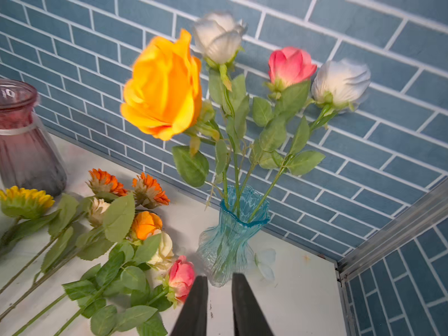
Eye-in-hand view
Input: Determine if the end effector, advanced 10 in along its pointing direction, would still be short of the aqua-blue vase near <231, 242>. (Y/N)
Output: N
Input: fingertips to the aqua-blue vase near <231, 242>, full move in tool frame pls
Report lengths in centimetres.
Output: Shift 2.5 cm right, 14.5 cm down and 17.1 cm forward.
